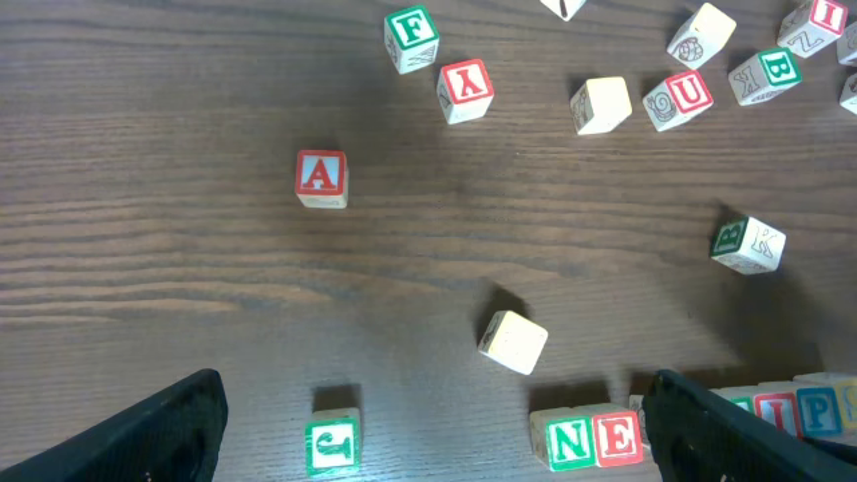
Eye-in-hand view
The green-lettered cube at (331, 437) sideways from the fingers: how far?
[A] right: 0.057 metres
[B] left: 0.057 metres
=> B
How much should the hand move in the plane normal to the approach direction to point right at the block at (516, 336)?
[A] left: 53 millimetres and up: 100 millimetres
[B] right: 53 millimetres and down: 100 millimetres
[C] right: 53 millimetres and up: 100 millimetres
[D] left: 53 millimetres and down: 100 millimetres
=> B
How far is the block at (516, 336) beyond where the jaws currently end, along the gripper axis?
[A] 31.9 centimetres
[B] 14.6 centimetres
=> B
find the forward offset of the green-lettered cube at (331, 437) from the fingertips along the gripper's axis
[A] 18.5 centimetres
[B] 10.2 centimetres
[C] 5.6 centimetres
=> B
